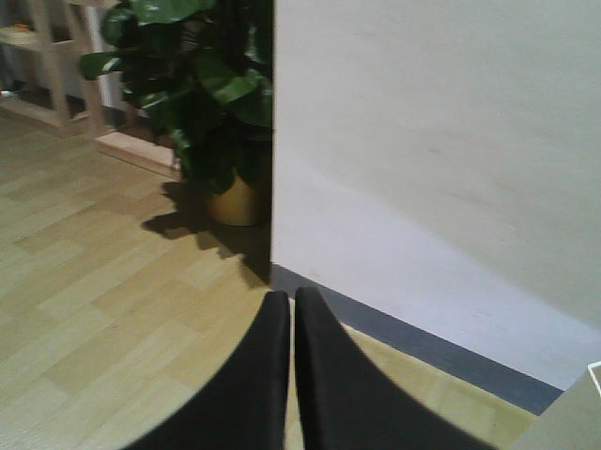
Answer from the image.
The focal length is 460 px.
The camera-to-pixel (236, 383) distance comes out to 8 cm.
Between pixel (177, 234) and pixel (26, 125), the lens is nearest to pixel (177, 234).
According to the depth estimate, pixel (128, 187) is 214 cm from the camera.
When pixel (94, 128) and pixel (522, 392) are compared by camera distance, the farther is pixel (94, 128).
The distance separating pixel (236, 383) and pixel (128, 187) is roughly 219 cm.
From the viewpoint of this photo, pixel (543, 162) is 94 cm away.
